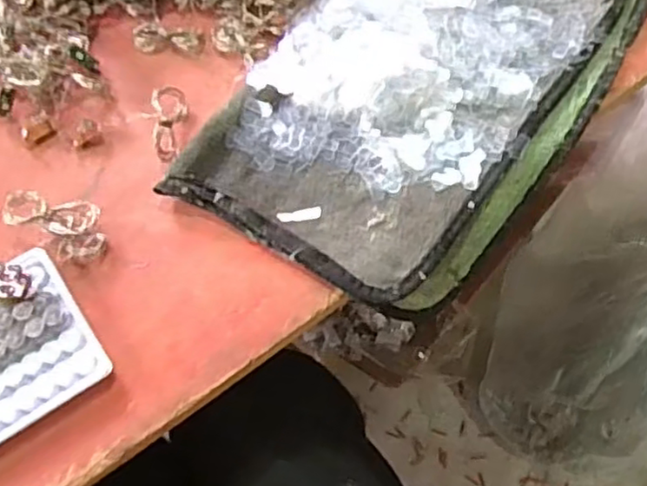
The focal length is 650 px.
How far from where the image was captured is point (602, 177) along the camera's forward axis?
0.67m

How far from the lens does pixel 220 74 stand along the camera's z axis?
46.5 centimetres

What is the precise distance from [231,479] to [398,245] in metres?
0.21

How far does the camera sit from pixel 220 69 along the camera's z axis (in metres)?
0.47

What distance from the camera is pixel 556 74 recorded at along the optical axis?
41.7 centimetres

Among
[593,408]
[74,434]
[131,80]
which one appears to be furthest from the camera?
[593,408]

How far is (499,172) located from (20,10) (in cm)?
33.4

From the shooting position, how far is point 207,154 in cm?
42.1

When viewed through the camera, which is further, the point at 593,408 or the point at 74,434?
the point at 593,408

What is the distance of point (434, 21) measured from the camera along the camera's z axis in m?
0.43

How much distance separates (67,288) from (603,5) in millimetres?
382

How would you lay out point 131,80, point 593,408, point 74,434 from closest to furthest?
point 74,434, point 131,80, point 593,408

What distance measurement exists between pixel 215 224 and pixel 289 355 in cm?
13.3

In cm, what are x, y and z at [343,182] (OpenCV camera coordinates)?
(1.5, -3.5, 40.6)

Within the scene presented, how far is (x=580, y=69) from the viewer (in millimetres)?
419

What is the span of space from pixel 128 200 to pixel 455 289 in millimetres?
212

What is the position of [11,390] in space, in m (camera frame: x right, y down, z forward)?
(-0.170, 0.085, 0.378)

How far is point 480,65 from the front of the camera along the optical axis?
0.42m

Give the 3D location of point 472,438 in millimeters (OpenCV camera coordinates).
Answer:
(204, 267, 845)

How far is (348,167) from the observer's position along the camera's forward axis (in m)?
0.41

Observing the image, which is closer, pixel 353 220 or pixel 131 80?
pixel 353 220

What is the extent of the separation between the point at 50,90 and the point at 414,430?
1.982 ft
